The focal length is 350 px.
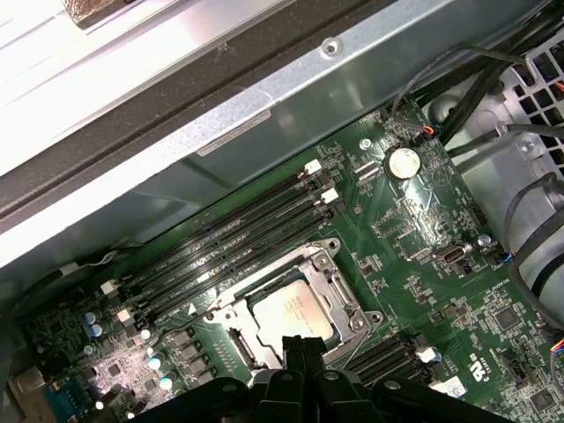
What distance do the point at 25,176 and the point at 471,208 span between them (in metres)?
0.237

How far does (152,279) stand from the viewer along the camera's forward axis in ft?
0.751

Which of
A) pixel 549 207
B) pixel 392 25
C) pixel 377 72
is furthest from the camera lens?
pixel 549 207

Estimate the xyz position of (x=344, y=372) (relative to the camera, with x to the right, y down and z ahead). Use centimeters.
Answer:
(2.1, 5.2, 11.6)

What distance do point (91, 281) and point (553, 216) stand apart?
275 mm

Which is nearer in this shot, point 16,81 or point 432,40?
point 432,40

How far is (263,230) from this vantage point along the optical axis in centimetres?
22.8

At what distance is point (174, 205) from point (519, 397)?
251 mm

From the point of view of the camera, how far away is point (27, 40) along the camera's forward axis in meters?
0.252

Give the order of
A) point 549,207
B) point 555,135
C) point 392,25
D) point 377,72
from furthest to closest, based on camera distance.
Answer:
point 549,207 → point 555,135 → point 377,72 → point 392,25

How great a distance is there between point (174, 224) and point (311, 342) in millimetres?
126

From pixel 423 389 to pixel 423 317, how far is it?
13.7 centimetres

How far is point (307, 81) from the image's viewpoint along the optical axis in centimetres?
8.3

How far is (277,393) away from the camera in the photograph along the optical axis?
10.1cm

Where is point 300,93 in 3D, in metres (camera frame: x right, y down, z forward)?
(0.005, -0.030, 0.086)

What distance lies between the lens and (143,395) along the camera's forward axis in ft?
0.758

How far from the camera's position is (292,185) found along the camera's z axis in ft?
0.747

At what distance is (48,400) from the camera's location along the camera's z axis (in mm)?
220

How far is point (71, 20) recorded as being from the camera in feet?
0.832

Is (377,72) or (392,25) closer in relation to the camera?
(392,25)

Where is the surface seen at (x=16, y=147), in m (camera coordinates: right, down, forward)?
(-0.199, -0.051, 0.259)

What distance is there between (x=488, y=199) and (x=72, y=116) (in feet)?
1.012
